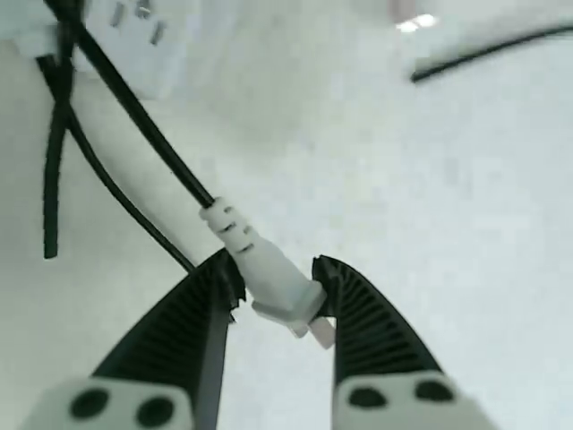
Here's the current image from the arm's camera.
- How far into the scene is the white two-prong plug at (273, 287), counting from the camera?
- 118 mm
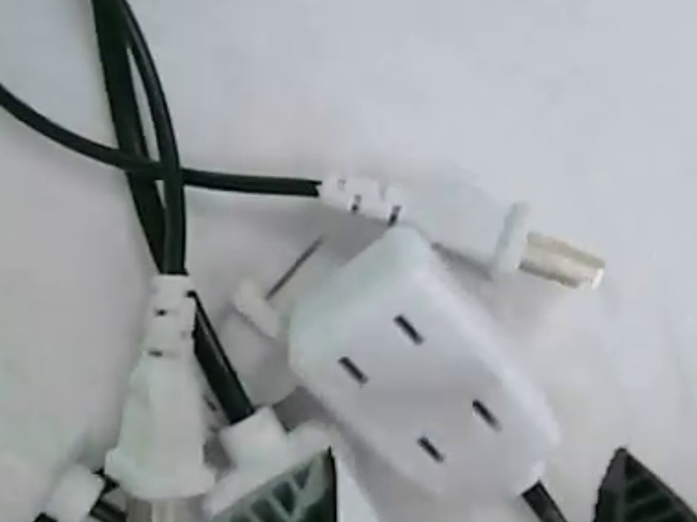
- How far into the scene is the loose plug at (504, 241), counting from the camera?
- 142 mm
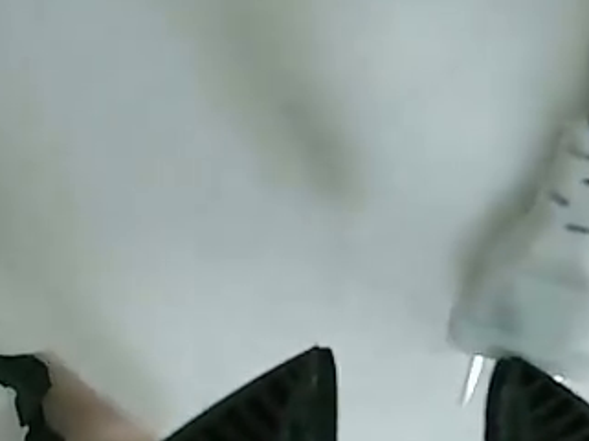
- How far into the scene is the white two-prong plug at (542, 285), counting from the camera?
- 121 mm
